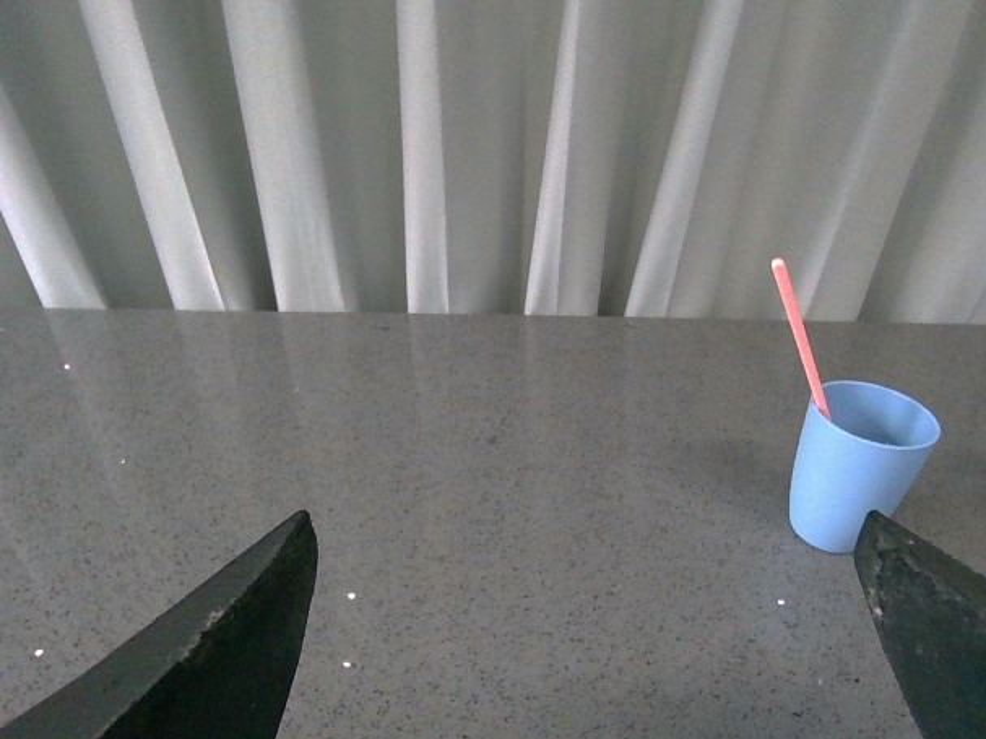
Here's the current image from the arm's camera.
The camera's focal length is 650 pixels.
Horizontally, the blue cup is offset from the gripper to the right.
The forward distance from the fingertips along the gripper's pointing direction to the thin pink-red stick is 26.2 cm.
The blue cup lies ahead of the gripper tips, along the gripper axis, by 24.1 cm.
